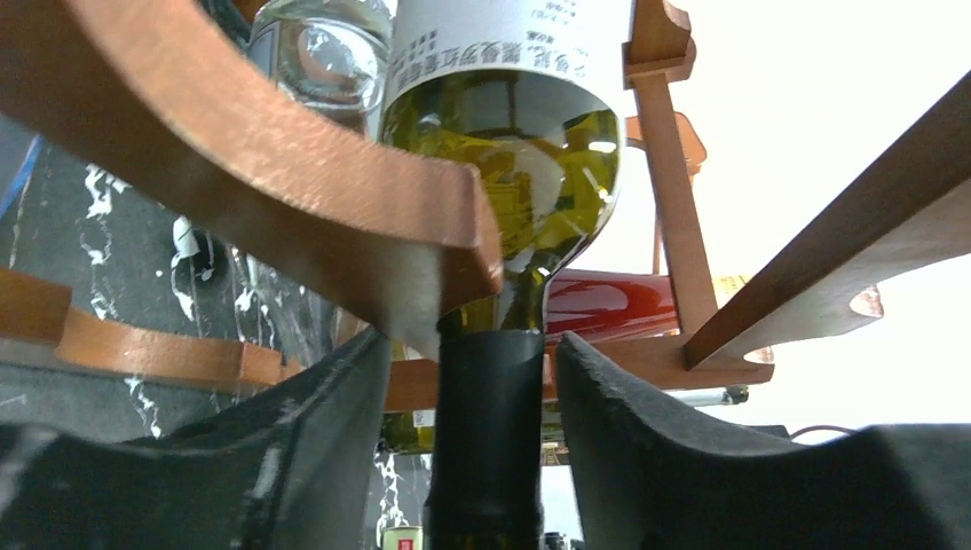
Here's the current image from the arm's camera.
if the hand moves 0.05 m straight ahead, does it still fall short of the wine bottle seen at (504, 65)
No
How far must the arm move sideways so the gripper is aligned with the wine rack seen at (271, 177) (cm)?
Left 2.6 cm
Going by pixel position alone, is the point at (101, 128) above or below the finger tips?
Above
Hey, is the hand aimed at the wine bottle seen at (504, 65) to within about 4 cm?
No
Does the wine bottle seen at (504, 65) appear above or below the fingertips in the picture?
Above
